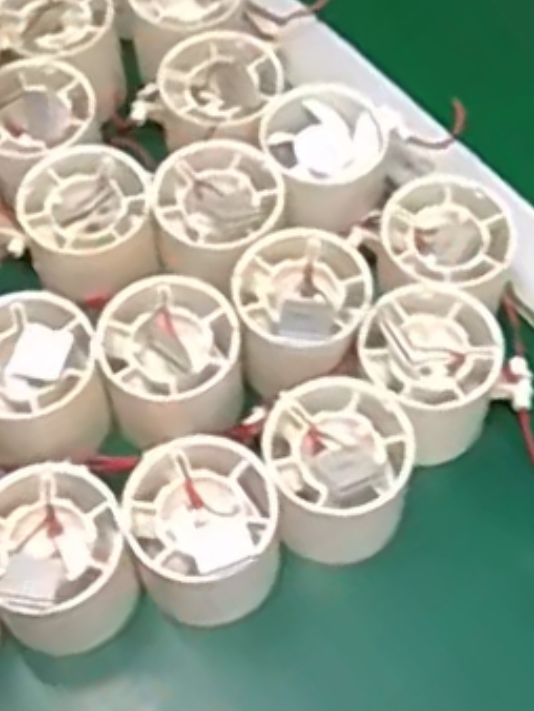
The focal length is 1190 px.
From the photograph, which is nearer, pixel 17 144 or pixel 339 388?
pixel 339 388

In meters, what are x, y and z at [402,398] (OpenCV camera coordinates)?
(0.050, 0.016, 0.440)

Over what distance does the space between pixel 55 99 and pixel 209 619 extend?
23.3 centimetres

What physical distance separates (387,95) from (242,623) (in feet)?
0.767

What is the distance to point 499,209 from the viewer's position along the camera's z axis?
18.94 inches

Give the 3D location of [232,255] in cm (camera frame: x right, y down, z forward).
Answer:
(-1.4, -4.0, 47.3)

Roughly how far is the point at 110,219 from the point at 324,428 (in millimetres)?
128

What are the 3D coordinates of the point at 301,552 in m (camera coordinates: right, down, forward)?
(0.013, 0.075, 0.458)

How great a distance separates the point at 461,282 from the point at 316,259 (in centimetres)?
5.8

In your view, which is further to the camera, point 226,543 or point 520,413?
point 520,413

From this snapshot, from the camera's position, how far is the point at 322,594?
0.457 metres

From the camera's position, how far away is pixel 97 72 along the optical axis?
53.8cm

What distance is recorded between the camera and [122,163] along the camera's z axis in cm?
49.7

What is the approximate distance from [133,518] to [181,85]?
0.658ft

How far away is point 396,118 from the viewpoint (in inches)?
20.37

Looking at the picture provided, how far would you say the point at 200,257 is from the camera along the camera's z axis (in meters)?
0.475

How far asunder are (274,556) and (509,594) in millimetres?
91

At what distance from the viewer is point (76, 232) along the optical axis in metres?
0.483

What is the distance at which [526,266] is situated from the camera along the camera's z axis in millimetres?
505

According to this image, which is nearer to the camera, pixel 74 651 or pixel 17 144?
pixel 74 651

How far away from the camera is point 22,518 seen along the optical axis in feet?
1.388
